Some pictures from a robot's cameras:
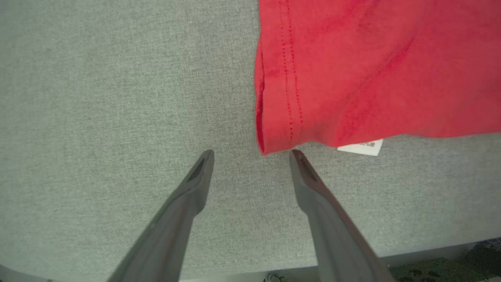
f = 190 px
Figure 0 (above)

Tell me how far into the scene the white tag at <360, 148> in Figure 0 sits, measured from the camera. 11.2 centimetres.
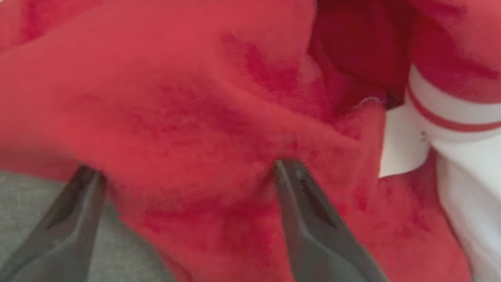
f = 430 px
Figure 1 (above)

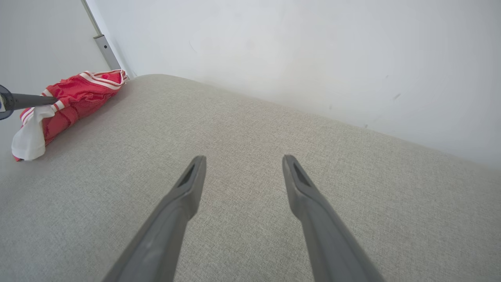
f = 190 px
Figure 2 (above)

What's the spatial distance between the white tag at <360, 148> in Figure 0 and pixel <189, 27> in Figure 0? 12.7 centimetres.
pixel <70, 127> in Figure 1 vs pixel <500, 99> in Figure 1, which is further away Pixel <500, 99> in Figure 1.
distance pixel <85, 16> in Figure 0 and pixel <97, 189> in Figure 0 12.0 centimetres.
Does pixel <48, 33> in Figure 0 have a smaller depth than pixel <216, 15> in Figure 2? Yes.
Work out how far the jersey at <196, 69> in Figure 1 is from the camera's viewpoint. 8.4 centimetres.
